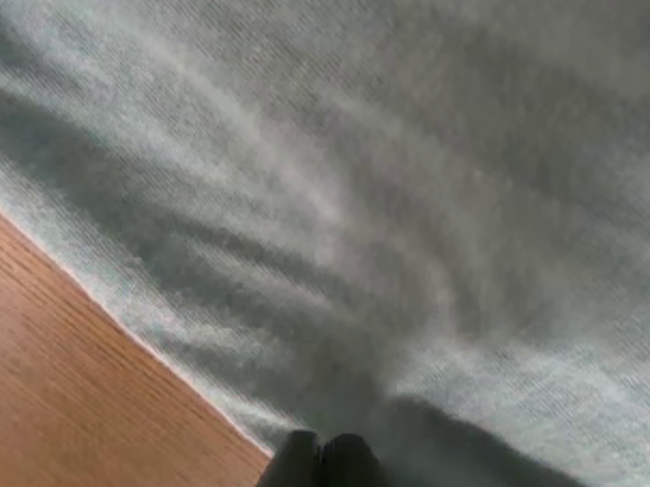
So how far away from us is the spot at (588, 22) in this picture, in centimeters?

Around 6.5 centimeters

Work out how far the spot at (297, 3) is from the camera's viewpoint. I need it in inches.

Around 3.0 inches

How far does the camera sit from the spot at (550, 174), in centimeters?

Around 7.5 centimeters

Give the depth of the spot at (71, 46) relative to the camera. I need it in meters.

Around 0.094 meters

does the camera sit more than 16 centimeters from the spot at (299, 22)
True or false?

False

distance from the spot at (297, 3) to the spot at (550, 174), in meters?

Around 0.034 meters

